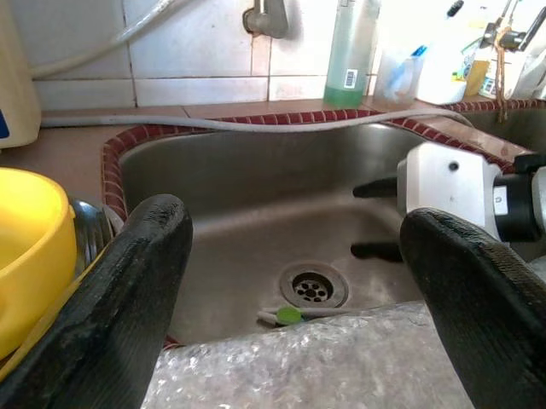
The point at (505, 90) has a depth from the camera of 68 centimetres.
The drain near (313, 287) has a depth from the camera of 43 centimetres.
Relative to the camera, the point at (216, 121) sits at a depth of 42 centimetres.
